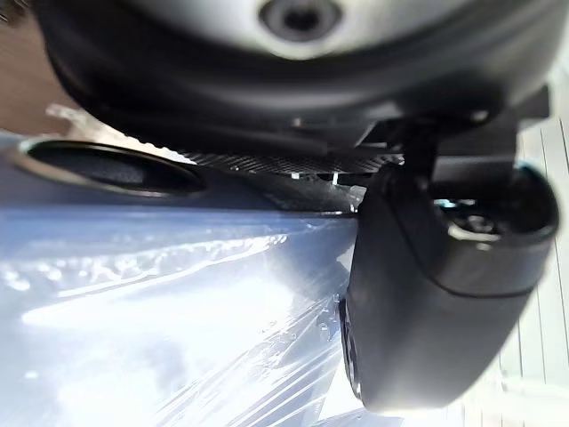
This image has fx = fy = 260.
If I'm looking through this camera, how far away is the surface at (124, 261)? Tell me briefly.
I'd say 6.1 centimeters.
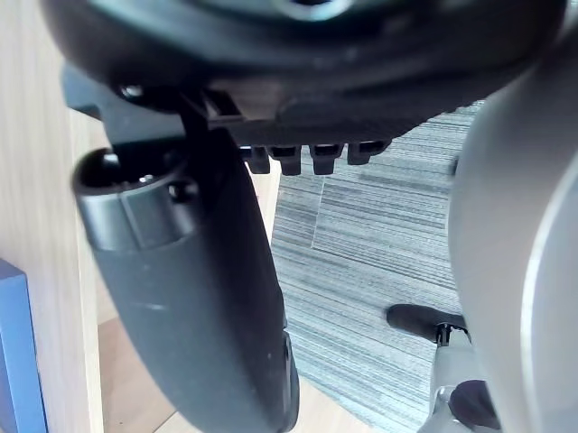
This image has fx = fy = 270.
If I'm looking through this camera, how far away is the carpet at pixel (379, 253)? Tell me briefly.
I'd say 60.6 centimeters.
